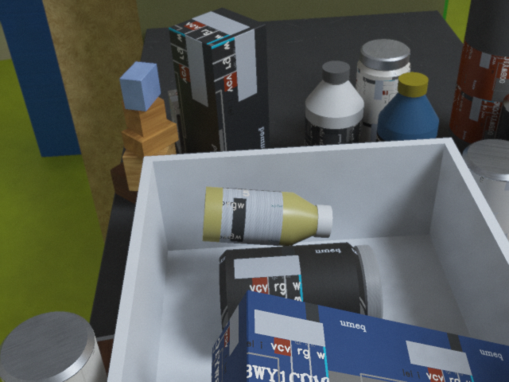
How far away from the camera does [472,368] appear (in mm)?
413

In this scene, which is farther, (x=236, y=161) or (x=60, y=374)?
(x=236, y=161)

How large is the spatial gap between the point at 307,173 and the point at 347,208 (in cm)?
6.4

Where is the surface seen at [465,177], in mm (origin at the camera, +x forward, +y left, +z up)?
(558, -189, 12)

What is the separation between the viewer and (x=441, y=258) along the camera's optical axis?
0.63m

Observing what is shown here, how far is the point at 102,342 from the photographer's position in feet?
1.90

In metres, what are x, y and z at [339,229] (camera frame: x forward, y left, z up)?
(0.663, -0.091, -0.041)

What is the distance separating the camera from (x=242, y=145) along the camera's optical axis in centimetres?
70.9

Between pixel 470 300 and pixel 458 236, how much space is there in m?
0.06

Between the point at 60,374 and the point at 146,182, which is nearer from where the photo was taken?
the point at 60,374

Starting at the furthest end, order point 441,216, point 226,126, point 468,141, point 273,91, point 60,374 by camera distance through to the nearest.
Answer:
point 273,91
point 468,141
point 226,126
point 441,216
point 60,374

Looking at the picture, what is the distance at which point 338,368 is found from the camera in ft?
1.23

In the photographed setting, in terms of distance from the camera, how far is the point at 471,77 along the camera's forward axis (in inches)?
27.69

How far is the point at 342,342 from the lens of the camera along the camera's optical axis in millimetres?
388

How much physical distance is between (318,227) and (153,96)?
230 millimetres

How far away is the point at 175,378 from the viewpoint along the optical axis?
0.54 metres

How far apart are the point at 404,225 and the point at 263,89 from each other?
213 millimetres
